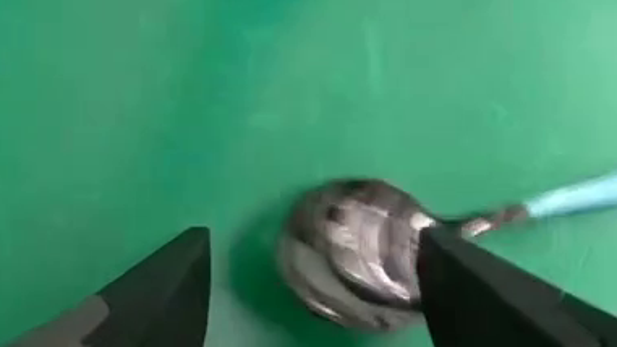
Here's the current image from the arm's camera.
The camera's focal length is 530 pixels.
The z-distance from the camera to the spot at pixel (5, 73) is 107 mm.
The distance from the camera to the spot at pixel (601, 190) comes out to 165 mm.
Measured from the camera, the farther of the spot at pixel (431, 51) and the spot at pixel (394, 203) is the spot at pixel (431, 51).
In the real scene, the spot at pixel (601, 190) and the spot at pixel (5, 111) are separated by 163 mm, point to point.
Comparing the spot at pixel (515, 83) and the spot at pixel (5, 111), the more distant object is the spot at pixel (515, 83).
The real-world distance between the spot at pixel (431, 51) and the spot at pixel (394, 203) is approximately 63 mm.
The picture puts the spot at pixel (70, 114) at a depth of 110 mm.
